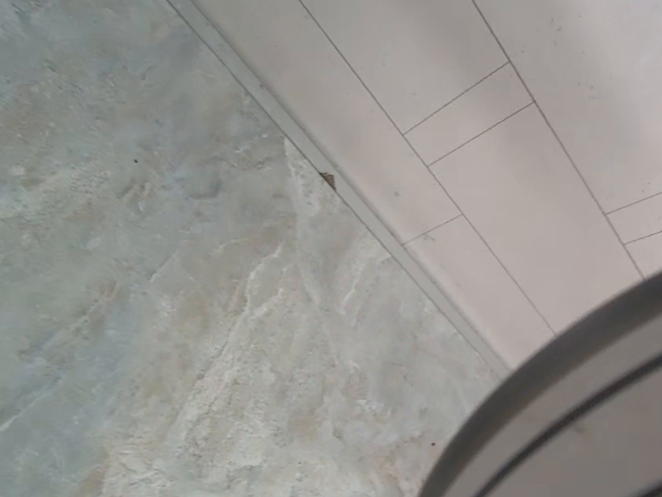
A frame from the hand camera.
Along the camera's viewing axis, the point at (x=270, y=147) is 20.4 in out.
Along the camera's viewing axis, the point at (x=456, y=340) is 23.8 in out.
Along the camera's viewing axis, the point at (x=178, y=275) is 16.9 in out.
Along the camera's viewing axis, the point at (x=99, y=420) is 14.4 in out.
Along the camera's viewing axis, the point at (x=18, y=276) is 14.5 in out.
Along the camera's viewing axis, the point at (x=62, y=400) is 14.1 in out.
